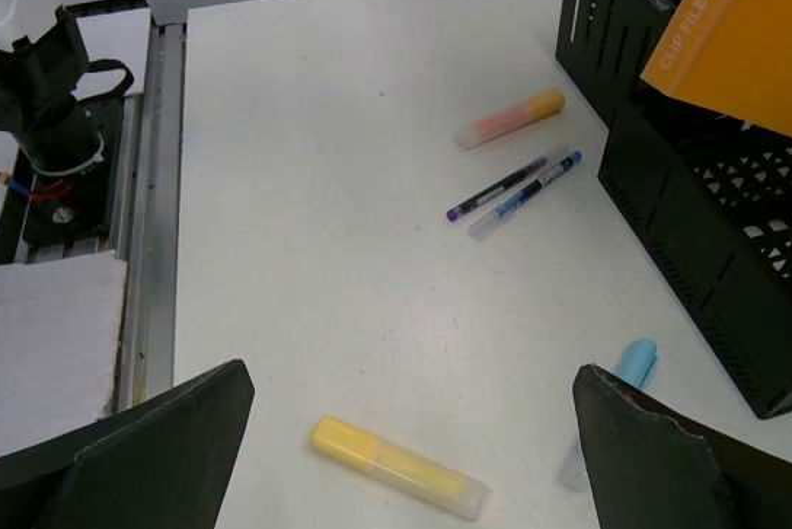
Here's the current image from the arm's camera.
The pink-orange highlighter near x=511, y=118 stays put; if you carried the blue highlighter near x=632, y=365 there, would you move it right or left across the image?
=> left
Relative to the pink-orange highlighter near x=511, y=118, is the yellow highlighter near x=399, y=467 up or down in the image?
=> down
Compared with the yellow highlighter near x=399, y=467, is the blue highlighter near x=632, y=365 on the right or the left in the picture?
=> right
